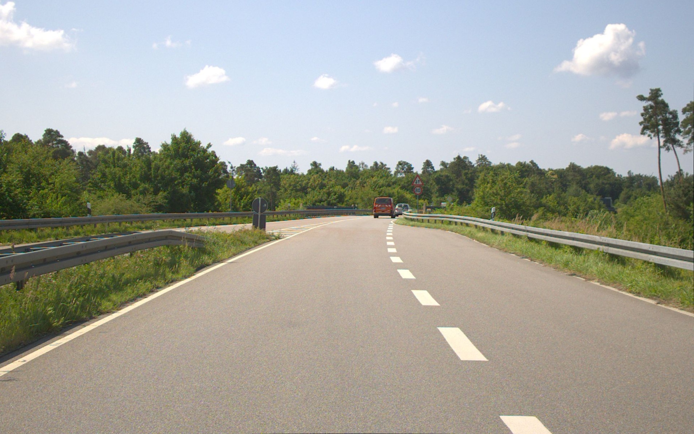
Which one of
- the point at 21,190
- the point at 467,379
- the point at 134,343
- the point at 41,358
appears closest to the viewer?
the point at 467,379

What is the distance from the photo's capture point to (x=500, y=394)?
32.0 feet

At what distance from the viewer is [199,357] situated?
11735mm

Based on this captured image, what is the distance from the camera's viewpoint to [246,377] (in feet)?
34.5

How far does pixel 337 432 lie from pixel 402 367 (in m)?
3.07

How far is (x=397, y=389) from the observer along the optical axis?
9.90 metres

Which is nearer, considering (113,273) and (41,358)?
(41,358)

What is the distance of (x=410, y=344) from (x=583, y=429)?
467 centimetres

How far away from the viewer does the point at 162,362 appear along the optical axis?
11437mm

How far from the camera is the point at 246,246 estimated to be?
35206 millimetres

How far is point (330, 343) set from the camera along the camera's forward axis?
12871 mm

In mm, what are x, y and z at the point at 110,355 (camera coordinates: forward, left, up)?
(11764, 2228, -1345)

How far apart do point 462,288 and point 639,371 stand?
32.3 ft

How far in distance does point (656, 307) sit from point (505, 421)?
9907mm

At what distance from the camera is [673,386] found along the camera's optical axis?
10251mm

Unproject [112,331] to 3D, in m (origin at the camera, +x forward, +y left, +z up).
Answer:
(13.87, 2.61, -1.32)

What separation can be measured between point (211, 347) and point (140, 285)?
639 centimetres

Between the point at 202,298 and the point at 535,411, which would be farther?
the point at 202,298

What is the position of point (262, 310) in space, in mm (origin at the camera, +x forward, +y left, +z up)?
(16512, 1094, -1301)

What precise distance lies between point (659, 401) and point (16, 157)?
5655cm

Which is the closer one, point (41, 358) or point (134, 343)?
point (41, 358)

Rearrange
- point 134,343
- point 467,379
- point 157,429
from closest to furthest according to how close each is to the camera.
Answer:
point 157,429 < point 467,379 < point 134,343

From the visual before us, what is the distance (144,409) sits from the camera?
8.84 m
